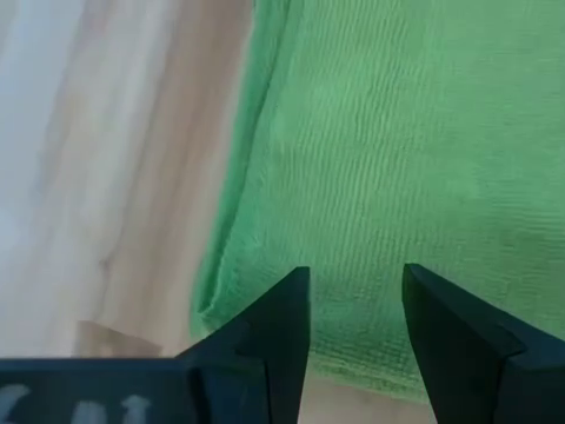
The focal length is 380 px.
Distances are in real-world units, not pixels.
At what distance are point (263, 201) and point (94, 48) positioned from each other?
11.6 centimetres

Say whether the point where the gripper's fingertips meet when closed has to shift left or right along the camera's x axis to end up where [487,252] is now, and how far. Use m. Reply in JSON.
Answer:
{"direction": "right", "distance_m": 0.044}

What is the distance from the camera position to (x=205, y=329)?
141mm

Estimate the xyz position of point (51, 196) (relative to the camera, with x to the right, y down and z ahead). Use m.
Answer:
(-0.101, -0.007, 0.176)

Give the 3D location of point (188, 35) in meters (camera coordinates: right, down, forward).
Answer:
(-0.040, -0.076, 0.169)

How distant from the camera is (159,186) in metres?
0.159

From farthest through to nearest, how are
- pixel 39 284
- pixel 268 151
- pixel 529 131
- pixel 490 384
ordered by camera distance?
pixel 39 284
pixel 268 151
pixel 529 131
pixel 490 384

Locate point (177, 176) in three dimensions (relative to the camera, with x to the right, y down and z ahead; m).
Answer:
(-0.042, -0.014, 0.158)

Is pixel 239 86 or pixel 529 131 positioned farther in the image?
pixel 239 86

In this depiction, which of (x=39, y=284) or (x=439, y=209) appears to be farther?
(x=39, y=284)

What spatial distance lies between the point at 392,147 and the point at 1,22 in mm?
210

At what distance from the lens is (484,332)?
62mm

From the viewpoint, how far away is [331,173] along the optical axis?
0.431ft

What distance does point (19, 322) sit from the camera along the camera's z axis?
0.169 m

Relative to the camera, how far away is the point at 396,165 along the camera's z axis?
125 millimetres

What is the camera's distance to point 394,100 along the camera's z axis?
0.129m

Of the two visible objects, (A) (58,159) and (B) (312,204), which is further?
(A) (58,159)

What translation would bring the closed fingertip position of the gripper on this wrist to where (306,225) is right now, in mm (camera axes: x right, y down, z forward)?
(-12, -15, 24)

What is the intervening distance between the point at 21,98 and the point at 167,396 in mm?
205

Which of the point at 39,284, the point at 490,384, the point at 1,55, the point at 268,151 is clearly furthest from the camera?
the point at 1,55

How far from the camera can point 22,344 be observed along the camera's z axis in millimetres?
167

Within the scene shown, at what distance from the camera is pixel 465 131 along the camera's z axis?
4.76 inches

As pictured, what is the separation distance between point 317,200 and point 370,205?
0.73 inches

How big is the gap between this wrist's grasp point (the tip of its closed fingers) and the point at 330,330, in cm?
2.4

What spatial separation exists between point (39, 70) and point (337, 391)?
197 millimetres

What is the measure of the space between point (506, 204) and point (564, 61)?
5.0cm

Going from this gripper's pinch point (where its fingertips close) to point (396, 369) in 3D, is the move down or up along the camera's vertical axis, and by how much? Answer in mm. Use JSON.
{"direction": "down", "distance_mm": 28}
